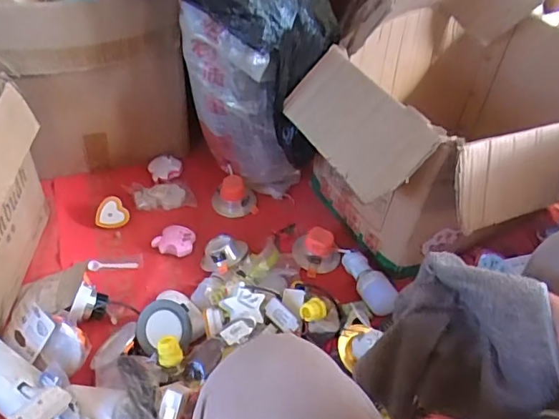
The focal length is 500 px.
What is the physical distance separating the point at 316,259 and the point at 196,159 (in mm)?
375

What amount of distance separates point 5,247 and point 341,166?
1.945 feet

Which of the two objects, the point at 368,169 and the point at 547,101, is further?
the point at 547,101

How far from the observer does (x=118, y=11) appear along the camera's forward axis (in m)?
0.917

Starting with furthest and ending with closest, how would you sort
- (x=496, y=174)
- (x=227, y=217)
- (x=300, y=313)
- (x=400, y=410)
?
(x=227, y=217)
(x=300, y=313)
(x=496, y=174)
(x=400, y=410)

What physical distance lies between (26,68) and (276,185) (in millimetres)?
590

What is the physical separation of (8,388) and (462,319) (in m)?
0.647

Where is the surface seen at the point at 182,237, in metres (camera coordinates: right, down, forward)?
(-0.198, 0.058, 1.018)

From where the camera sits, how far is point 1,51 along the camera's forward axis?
88.3 centimetres

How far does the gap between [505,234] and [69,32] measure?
3.163 feet

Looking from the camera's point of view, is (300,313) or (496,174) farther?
(300,313)

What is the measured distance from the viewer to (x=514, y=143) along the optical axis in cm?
76.8

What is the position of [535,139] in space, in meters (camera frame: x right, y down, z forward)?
(0.381, -0.104, 0.781)

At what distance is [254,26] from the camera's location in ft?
2.667

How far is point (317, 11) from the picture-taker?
94.6 centimetres

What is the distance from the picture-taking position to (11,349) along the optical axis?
0.804m

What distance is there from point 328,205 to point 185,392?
566 millimetres

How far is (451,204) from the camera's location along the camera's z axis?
2.862 ft

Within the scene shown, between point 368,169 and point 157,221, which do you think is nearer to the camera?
point 368,169

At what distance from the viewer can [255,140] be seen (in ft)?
3.437

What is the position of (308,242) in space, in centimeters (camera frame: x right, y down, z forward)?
(5.8, 6.6, 100.8)

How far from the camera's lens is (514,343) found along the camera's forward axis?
1.449ft

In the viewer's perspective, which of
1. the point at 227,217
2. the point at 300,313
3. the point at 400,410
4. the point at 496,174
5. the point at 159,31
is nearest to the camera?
the point at 400,410
